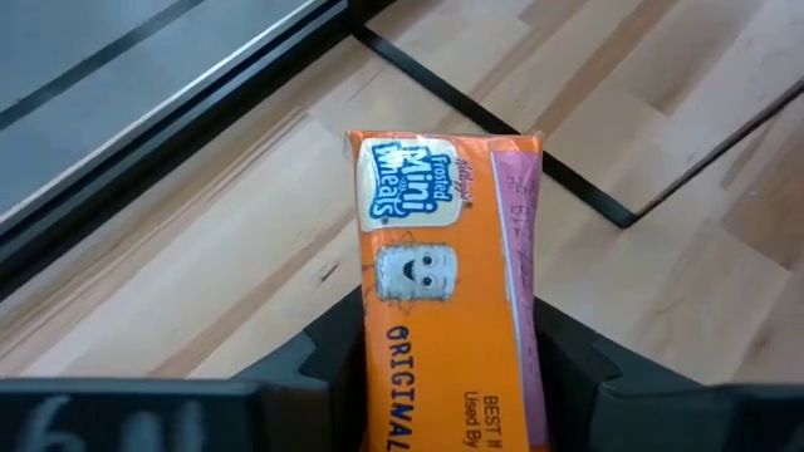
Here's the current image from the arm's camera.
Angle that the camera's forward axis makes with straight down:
23 deg
